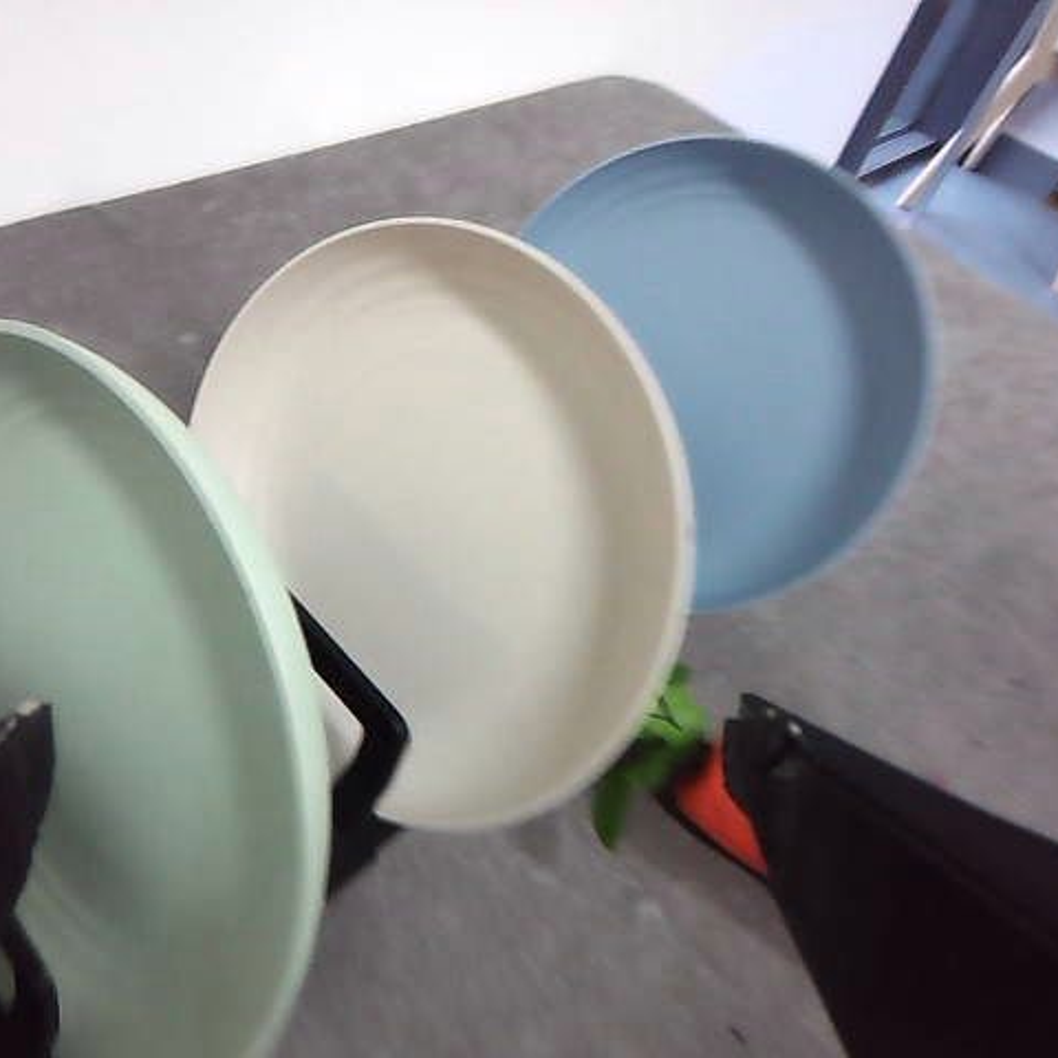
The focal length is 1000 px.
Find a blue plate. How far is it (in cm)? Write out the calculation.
Pixel: (768, 296)
Edge pixels: (668, 143), (852, 541)
Size in pixels = sqrt((852 - 668)**2 + (541 - 143)**2) = 438 px
Actual size ~ 18.7 cm
Depth = focal length * actual size / size in pixels = 1000 * 18.7 / 438 = 42.7 cm
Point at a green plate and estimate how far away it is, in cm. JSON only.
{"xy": [49, 545], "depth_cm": 29.4}
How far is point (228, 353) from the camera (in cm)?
37.7
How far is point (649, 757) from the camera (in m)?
0.398
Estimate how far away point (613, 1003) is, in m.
0.348
